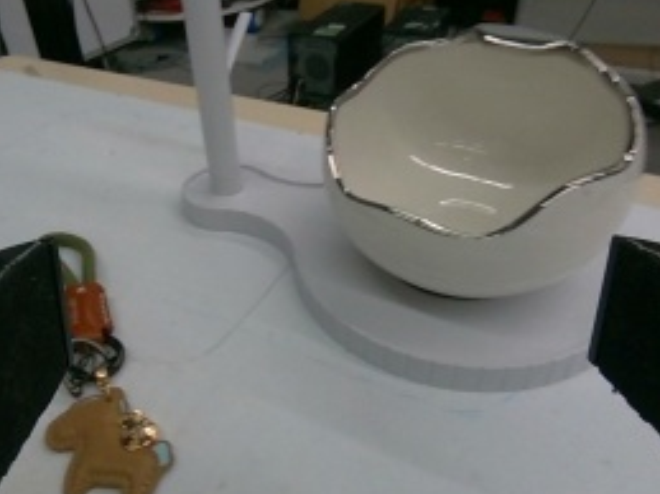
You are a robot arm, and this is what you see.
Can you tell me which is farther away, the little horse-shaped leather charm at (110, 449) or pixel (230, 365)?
pixel (230, 365)
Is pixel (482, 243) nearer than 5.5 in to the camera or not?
no
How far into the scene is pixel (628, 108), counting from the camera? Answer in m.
0.234
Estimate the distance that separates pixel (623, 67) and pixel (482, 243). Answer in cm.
235.2
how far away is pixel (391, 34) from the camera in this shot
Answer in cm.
167.2
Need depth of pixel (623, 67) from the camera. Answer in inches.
86.9
